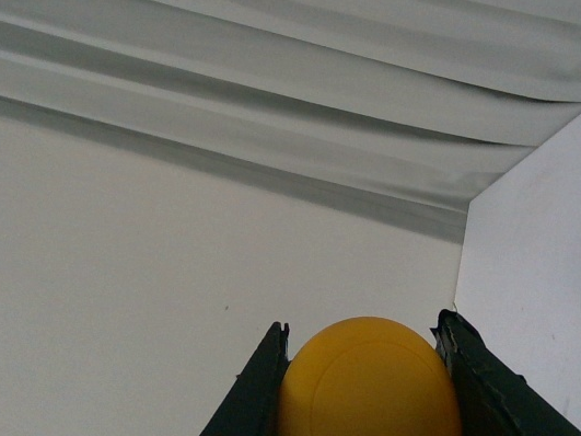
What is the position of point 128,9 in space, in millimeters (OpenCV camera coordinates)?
(-181, -233, 500)

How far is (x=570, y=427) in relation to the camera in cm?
6.3

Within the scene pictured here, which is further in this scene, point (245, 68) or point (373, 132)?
point (373, 132)

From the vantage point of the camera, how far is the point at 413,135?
2.073ft

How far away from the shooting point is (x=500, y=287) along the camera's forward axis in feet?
2.090

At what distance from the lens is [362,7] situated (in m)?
0.431

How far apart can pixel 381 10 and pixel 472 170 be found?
361 mm

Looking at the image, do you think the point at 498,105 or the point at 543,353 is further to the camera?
the point at 498,105

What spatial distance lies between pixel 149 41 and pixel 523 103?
46.6cm

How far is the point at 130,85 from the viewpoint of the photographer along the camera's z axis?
2.111 ft

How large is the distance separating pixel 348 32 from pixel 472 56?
0.136 metres

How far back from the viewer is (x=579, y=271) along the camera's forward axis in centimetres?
46.9

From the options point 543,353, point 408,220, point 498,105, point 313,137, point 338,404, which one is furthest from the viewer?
point 408,220

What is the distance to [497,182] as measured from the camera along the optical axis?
0.734 meters

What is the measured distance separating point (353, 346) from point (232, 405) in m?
0.025

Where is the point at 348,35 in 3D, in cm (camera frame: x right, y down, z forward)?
(6.3, -19.5, 46.9)

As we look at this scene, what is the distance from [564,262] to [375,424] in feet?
1.722

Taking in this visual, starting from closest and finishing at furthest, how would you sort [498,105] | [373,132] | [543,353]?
[543,353]
[498,105]
[373,132]

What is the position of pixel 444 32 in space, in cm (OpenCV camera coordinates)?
(15.8, -18.9, 44.1)

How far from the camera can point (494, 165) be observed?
0.677 m

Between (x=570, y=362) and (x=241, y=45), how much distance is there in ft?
1.673

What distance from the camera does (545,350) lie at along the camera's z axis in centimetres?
49.5

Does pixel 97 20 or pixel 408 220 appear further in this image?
pixel 408 220
